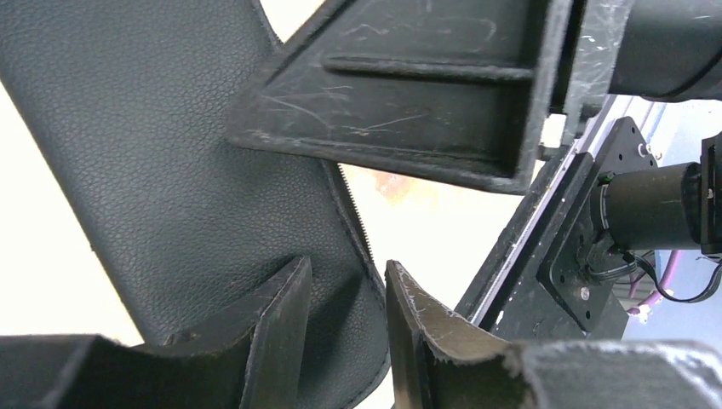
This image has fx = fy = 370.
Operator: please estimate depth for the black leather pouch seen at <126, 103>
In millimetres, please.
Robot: 134 millimeters
